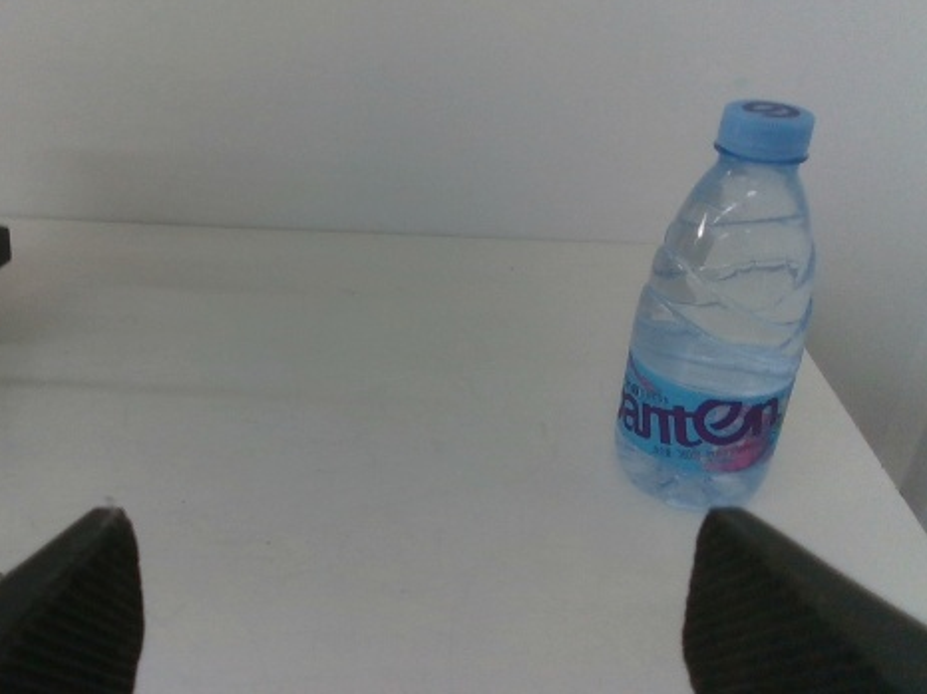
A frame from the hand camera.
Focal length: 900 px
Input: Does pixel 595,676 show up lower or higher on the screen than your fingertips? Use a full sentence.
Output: In the photo, pixel 595,676 appears lower than the fingertips.
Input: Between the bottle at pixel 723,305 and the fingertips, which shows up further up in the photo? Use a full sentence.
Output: The bottle at pixel 723,305 is further up in the photo.
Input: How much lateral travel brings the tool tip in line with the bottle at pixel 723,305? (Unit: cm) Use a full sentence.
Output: The left/right gap between the gripper fingers and the bottle at pixel 723,305 measures 13.0 centimeters right.
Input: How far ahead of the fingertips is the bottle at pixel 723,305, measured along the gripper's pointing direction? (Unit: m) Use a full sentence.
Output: The forward distance from the fingertips along the gripper's pointing direction to the bottle at pixel 723,305 is 0.230 meters.
